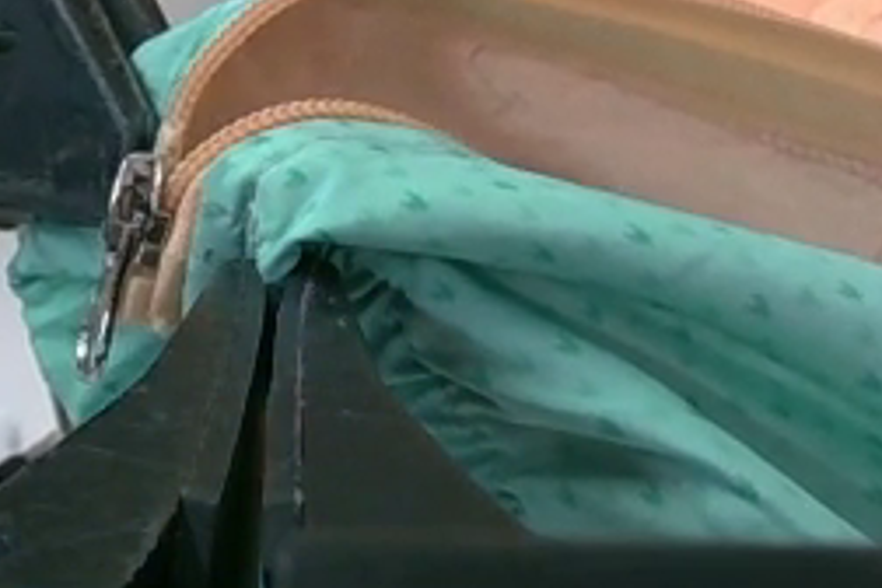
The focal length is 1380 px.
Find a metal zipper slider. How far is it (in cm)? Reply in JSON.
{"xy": [134, 208], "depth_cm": 16.1}
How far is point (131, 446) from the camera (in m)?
0.09
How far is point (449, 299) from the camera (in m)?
0.14
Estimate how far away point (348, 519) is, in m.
0.08
